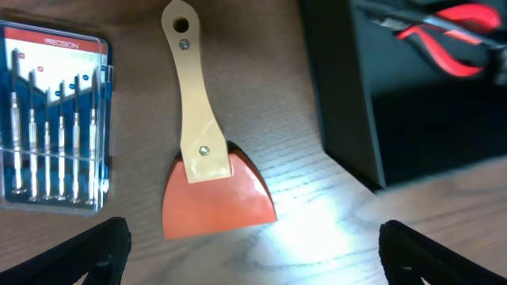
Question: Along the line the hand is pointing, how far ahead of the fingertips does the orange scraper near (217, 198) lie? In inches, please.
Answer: Around 3.8in.

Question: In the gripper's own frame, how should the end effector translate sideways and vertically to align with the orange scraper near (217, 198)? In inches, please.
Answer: 1.2in to the left; 2.3in down.

